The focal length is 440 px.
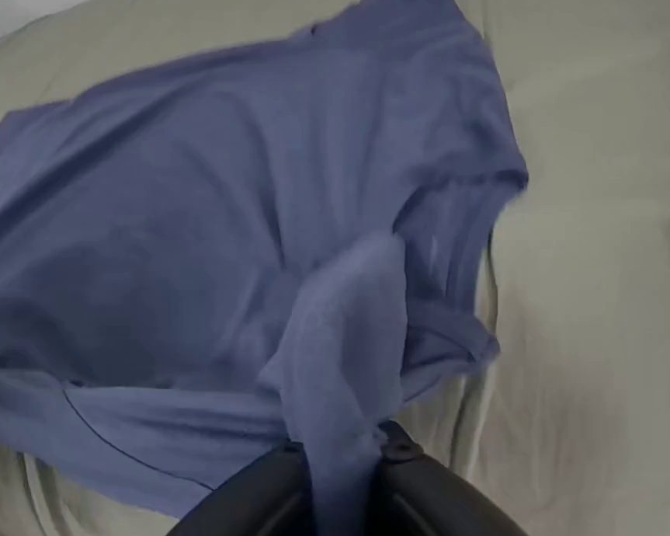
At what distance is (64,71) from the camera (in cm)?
63.3

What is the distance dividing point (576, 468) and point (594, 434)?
0.021m

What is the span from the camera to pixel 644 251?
0.796 ft

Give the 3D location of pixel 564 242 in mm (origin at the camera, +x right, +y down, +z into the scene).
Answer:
(149, -15, 261)

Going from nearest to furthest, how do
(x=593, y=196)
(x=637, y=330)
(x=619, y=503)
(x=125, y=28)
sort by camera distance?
(x=619, y=503) → (x=637, y=330) → (x=593, y=196) → (x=125, y=28)

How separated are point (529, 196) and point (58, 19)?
1240 millimetres

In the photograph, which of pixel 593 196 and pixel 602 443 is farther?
pixel 593 196

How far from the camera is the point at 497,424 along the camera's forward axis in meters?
0.213

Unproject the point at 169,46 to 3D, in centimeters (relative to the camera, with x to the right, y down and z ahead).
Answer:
(-24.6, -31.8, 56.3)

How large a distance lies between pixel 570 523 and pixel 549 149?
25.9 cm

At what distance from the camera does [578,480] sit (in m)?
0.187

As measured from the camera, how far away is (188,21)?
2.012ft

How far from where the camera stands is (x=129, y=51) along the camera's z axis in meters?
0.598

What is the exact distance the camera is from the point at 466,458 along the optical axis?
0.207 metres

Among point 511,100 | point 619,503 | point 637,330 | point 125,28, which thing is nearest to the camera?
point 619,503

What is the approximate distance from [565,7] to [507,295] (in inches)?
15.83

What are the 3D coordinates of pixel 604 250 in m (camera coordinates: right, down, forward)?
(0.175, -0.009, 0.251)

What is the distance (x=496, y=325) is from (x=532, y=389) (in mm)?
43

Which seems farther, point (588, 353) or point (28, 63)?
point (28, 63)

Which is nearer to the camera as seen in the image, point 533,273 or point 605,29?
point 533,273

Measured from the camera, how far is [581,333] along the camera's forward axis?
229 millimetres

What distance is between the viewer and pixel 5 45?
94.3 cm

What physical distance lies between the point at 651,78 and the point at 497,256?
0.880 feet
